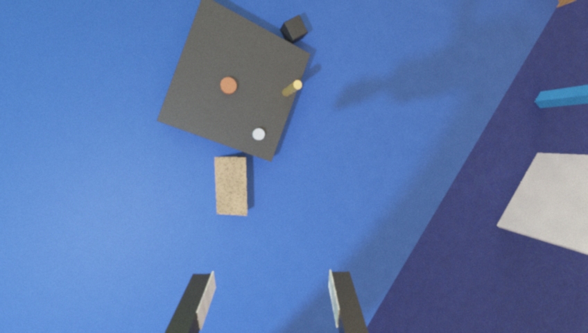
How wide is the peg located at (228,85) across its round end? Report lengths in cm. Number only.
2.3
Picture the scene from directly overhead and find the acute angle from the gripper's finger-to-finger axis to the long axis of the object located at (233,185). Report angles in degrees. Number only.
90
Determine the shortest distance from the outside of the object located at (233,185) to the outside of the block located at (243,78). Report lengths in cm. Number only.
0.7
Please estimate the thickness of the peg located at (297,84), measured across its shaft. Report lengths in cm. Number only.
1.2
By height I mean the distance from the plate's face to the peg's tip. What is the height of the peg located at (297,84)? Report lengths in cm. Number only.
6.1
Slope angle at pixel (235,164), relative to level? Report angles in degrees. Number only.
29
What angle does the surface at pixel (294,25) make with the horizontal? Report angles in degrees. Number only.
0
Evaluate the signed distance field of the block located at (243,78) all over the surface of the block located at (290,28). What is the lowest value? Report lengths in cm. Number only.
0.8
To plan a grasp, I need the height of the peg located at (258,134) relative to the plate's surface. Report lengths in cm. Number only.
0.9
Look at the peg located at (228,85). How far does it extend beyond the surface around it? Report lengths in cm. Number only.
0.8
